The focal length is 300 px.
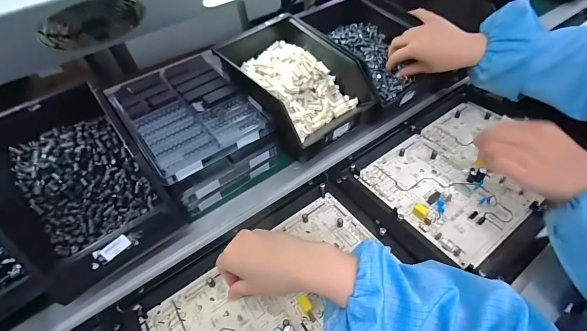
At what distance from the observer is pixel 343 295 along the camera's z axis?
265 mm

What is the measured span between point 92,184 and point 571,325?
1.932 feet

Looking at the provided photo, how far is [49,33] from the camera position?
0.345m

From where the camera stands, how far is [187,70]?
502mm

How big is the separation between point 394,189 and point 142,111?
1.297 feet

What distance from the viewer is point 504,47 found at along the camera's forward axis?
1.343ft

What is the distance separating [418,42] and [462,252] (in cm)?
32.2

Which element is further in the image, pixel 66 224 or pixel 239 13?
pixel 239 13

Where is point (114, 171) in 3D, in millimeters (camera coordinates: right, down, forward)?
(-252, 9, 432)

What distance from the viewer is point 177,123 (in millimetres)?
457

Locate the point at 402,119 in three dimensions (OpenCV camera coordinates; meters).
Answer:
(0.197, -0.082, 0.531)

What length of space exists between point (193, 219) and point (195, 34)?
1.489 meters

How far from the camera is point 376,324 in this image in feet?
0.771

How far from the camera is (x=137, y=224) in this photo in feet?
1.201

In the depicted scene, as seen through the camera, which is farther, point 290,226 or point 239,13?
point 239,13

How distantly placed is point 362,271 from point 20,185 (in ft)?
1.418

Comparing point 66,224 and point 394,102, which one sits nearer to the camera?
point 66,224

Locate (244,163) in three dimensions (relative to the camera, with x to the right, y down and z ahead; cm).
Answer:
(-7.3, -0.3, 45.0)

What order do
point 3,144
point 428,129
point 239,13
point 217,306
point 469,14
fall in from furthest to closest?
point 239,13 → point 469,14 → point 428,129 → point 3,144 → point 217,306

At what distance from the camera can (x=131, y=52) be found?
57.89 inches

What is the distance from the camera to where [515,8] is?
0.418 metres

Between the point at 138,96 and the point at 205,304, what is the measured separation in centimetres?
31.3

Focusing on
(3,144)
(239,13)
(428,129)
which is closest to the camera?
(3,144)
